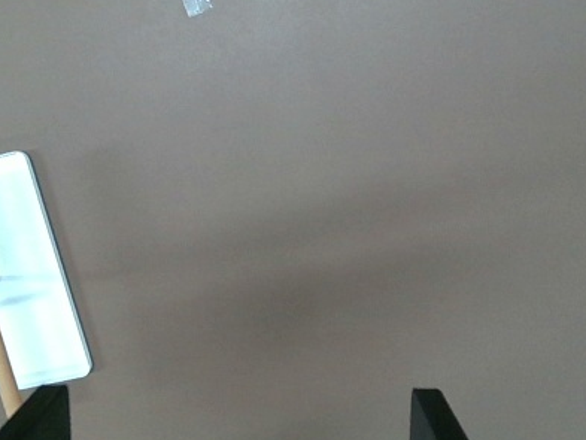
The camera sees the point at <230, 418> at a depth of 0.625 metres.
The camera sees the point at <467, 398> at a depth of 0.618 metres.
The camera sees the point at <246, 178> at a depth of 0.567 metres.
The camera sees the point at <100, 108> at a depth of 0.552 metres.
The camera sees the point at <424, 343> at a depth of 0.605 metres.
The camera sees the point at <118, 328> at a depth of 0.603 metres.
